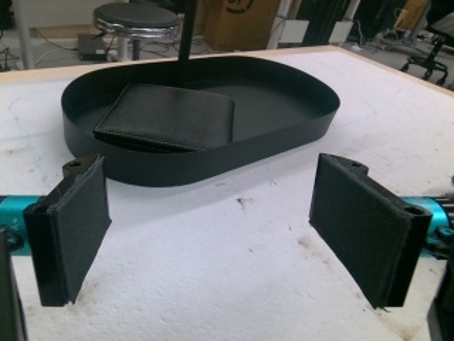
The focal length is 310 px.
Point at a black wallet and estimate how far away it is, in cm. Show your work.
Position in the image: (163, 118)
Edges: (107, 114), (231, 125)
Span in pixels = √((231 - 107)² + (125 - 114)²) = 124 px
Physical span ≈ 11.2 cm
Distance = focal length × physical span / span in pixels = 310 × 11.2 / 124 = 28.0 cm
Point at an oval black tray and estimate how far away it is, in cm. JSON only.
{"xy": [285, 103], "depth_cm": 37.7}
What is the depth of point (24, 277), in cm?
16.2
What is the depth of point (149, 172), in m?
0.219
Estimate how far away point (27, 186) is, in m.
0.211
